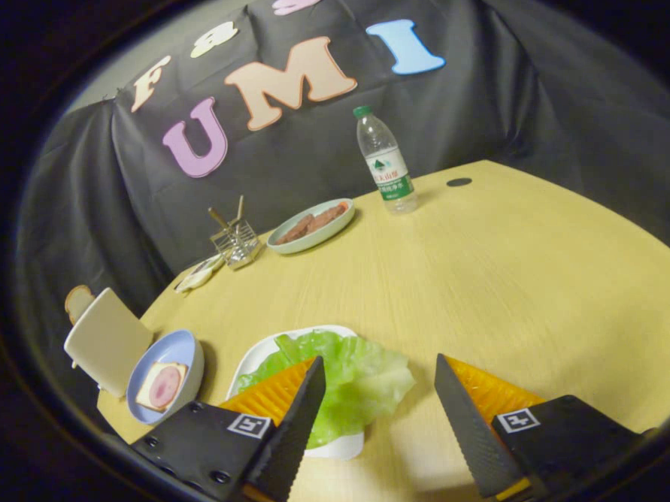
> Which is nearer to us in this shot, point (219, 414) or point (363, 231)?
point (219, 414)
> Estimate how far from the lens point (547, 255) is.
7 inches
> Camera-wise, point (530, 357) or point (347, 217), which is closer?
point (530, 357)
> Okay, how far behind point (502, 277) does point (277, 167) sit?
24 inches
> What's the 3D distance point (502, 277) to point (347, 217)?
14 inches
> In the actual world, point (277, 167) is how far from point (547, 255)?
33 inches
